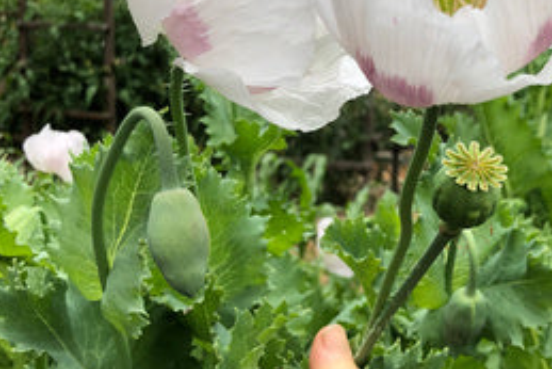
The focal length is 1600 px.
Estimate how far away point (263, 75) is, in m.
0.509
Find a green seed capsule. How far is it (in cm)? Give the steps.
Position in the image: (180, 239)
Opposite edges: (169, 190), (190, 297)
Apparent size = √((190 - 169)² + (297 - 190)²) = 109 px
Real size ≈ 3.5 cm
Distance = focal length × real size / apparent size = 1600 × 3.5 / 109 = 51.4 cm
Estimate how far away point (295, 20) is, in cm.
50.5
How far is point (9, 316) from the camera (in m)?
0.591
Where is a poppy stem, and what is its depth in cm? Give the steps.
Position in the image: (406, 216)
Opposite edges: (363, 361), (433, 105)
Apparent size = √((433 - 363)² + (361 - 105)²) = 265 px
Real size ≈ 8.7 cm
Distance = focal length × real size / apparent size = 1600 × 8.7 / 265 = 52.5 cm
